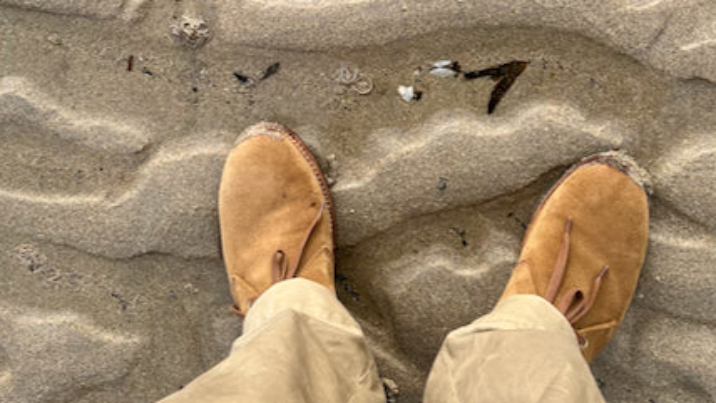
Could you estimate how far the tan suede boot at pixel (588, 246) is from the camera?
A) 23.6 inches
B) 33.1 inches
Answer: B
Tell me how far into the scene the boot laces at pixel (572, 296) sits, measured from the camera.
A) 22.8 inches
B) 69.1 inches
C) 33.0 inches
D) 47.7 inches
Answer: C
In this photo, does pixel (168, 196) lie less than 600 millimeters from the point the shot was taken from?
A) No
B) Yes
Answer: A
